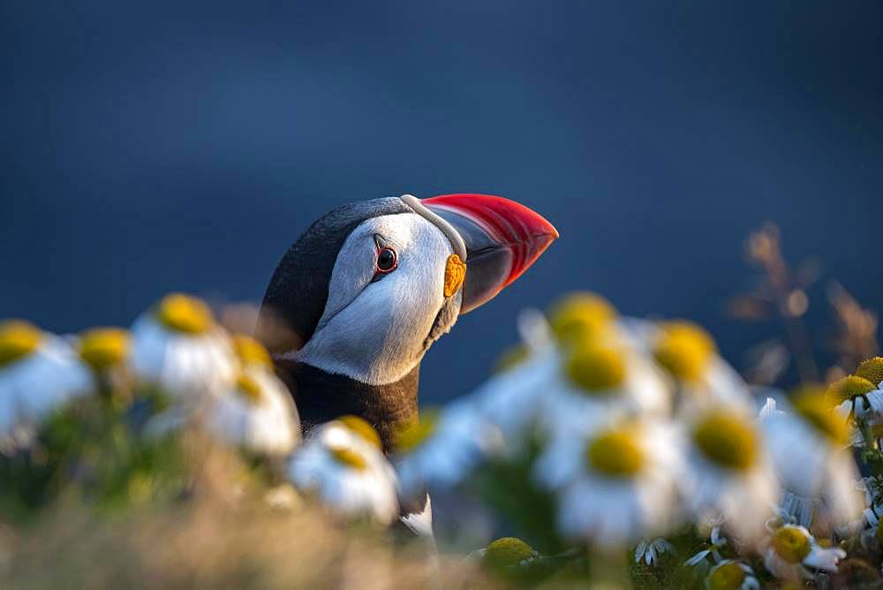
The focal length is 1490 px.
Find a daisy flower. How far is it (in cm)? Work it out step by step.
Position in the image: (614, 481)
Edges: (543, 485), (681, 471)
Span in the image = sqrt((681 - 543)**2 + (485 - 471)**2) = 139 px
Physical span ~ 3.6 cm
Distance = focal length * physical span / span in the image = 1490 * 3.6 / 139 = 38.6 cm
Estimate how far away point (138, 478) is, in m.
0.43
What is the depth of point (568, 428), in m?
0.39
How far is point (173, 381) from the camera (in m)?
0.42
